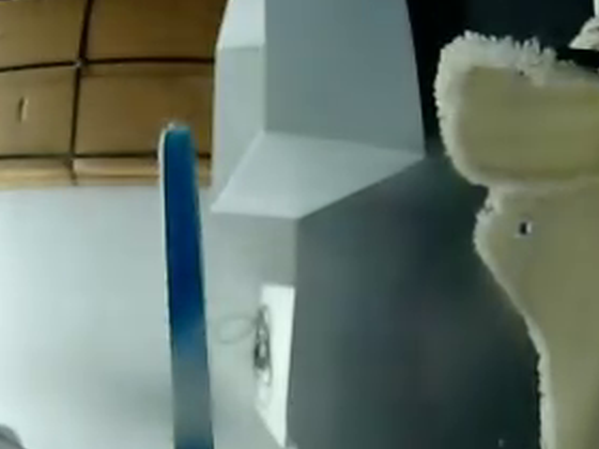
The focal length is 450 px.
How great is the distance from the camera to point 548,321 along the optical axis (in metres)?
0.15

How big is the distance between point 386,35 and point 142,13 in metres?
1.34

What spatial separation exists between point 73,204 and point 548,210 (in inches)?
59.13

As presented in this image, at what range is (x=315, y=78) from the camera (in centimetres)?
35.9

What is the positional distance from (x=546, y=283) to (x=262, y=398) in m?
1.41

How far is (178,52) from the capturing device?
143.6 cm

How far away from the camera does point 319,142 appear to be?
0.36 metres

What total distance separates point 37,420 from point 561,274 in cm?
162.8

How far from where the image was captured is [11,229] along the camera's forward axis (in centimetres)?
131.9

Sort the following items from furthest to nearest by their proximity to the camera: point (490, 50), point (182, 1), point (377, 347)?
1. point (182, 1)
2. point (377, 347)
3. point (490, 50)

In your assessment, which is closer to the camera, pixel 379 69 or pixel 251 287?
pixel 379 69

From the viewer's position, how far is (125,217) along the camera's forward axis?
56.58 inches

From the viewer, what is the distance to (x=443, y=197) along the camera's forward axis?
1.154ft

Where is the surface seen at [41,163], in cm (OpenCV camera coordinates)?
(-81.0, -23.3, 129.3)

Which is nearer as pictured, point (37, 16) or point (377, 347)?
point (377, 347)

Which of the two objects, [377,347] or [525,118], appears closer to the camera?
[525,118]

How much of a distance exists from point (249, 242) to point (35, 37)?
1079 mm

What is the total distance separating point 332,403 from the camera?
527 mm

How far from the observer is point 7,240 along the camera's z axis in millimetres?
1310

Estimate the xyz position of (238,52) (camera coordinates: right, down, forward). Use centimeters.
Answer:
(-8.8, -29.3, 72.3)

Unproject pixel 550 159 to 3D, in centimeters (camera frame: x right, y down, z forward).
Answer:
(8.8, -2.7, 14.1)

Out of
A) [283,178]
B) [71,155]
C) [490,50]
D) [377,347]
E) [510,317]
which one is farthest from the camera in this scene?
[71,155]

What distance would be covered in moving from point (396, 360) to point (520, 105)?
1.040 feet
